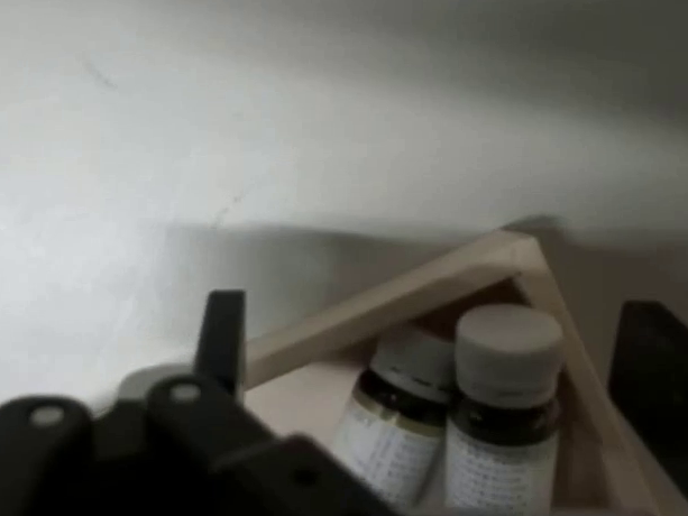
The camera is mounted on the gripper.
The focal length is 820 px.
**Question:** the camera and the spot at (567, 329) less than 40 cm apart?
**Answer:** Yes

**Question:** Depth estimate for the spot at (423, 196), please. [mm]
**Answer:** Its depth is about 207 mm.

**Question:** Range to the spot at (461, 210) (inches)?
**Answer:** Maybe 8.2 in.

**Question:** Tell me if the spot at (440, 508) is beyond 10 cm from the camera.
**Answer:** Yes

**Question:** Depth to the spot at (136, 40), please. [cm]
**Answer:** Estimated at 19.7 cm.

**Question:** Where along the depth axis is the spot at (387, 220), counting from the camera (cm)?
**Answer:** It's roughly 20.7 cm from the lens.

